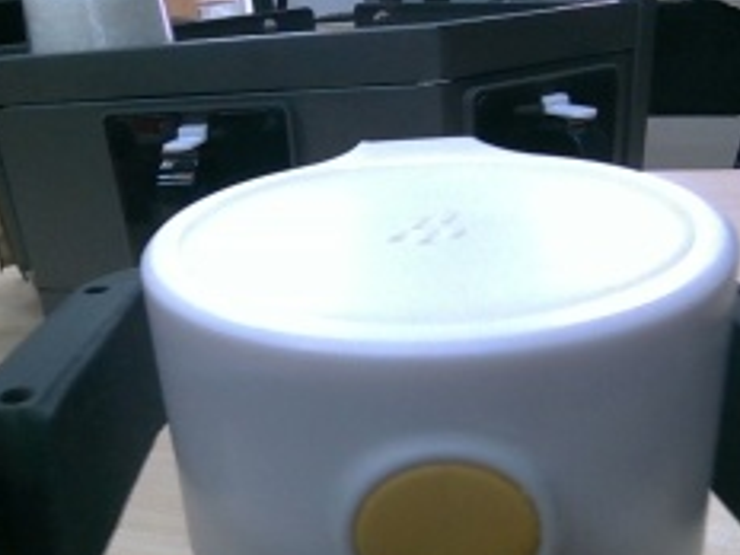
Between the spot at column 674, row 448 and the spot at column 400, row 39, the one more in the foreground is the spot at column 674, row 448.
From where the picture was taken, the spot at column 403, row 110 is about 28.9 cm away.
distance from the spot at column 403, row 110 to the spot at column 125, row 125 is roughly 12.9 cm
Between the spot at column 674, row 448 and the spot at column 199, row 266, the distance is 5.0 cm.
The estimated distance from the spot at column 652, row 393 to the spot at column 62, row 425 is 5.6 cm.
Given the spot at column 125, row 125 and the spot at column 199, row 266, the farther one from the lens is the spot at column 125, row 125.
